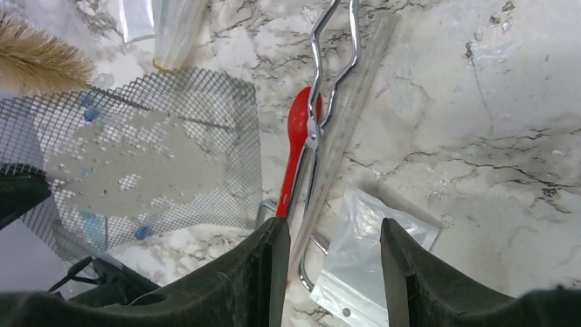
Question: Suppose the red plastic spoon at pixel (300, 108) gets towed away from the tan bristle brush at pixel (30, 63). Which side of the red plastic spoon at pixel (300, 108) is at the back, right or left?
Answer: left

Question: Camera's-eye view: which sideways move, left or right, would risk hitting the tan bristle brush at pixel (30, 63)?
Answer: left

Question: If a fog effect that thickens with distance were added to this image, which of the red plastic spoon at pixel (300, 108) or the tan bristle brush at pixel (30, 63) would look more washed out?
Answer: the red plastic spoon

